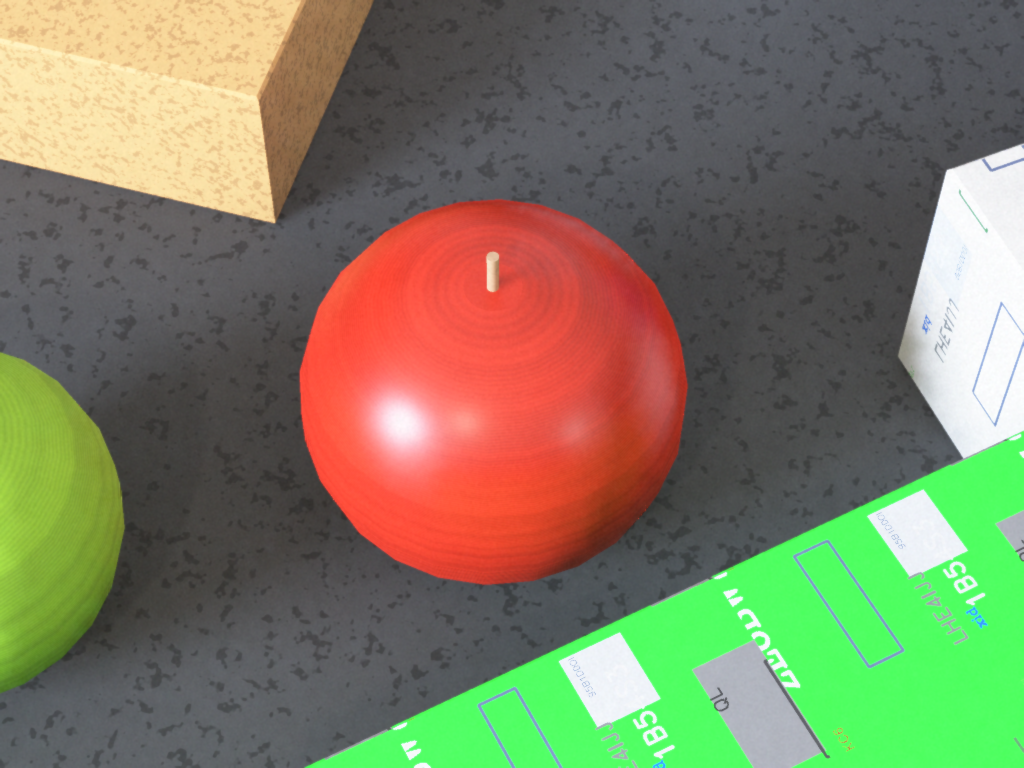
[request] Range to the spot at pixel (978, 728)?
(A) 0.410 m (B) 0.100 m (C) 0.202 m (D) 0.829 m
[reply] A
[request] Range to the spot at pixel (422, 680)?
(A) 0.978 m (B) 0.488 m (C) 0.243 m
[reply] B
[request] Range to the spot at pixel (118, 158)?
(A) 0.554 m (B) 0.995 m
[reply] A
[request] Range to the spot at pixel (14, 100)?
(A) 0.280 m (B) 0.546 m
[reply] B
